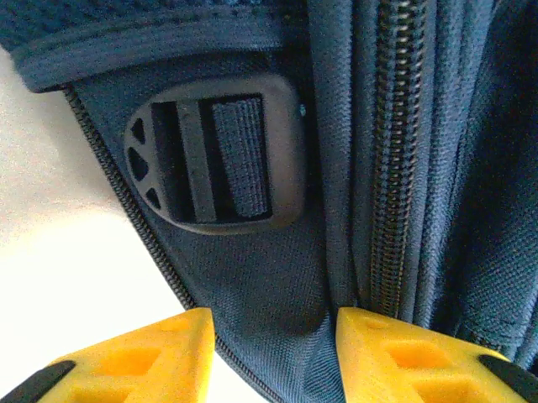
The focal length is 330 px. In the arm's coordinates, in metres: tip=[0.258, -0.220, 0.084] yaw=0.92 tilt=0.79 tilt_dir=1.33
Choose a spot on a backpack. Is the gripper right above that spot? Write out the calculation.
Backpack: pixel (308, 159)
Where the gripper would land: (275, 322)
Gap right in the picture ~ -0.001 m
Gap up in the picture ~ 0.047 m
Picture right, in the arm's axes = (cos(yaw), sin(yaw)) = (cos(0.92), sin(0.92)) = (0.606, 0.796)
Picture up, in the arm's axes = (-sin(yaw), cos(yaw)) = (-0.796, 0.606)
Move = gap right * picture right + gap up * picture up = -0.001 * (0.606, 0.796) + 0.047 * (-0.796, 0.606) = (-0.038, 0.028) m
Goal = tip + move = (0.258, -0.220) + (-0.038, 0.028) = (0.220, -0.192) m
Distance to move = sqrt((-0.038)**2 + 0.028**2) = 0.047 m
Lined up (within 0.02 m)? 0.047 >= 0.02, so no
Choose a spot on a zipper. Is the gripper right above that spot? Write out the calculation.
Zipper: pixel (400, 17)
Where the gripper would land: (275, 322)
Gap right in the picture ~ 0.000 m
Gap up in the picture ~ 0.072 m
Picture right, in the arm's axes = (cos(yaw), sin(yaw)) = (cos(0.92), sin(0.92)) = (0.606, 0.796)
Picture up, in the arm's axes = (-sin(yaw), cos(yaw)) = (-0.796, 0.606)
Move = gap right * picture right + gap up * picture up = 0.000 * (0.606, 0.796) + 0.072 * (-0.796, 0.606) = (-0.057, 0.044) m
Goal = tip + move = (0.258, -0.220) + (-0.057, 0.044) = (0.201, -0.176) m
Distance to move = sqrt((-0.057)**2 + 0.044**2) = 0.072 m
Lined up (within 0.02 m)? 0.072 >= 0.02, so no
